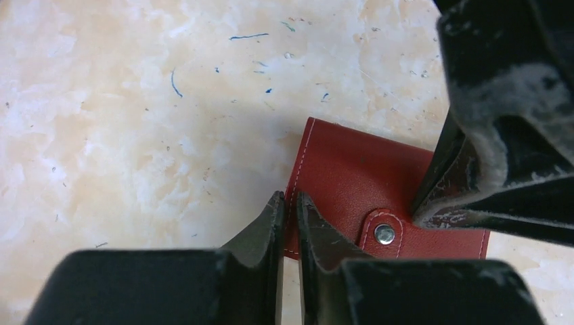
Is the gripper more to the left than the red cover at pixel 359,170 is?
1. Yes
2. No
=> 1
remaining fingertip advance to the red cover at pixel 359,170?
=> 0.010 meters.
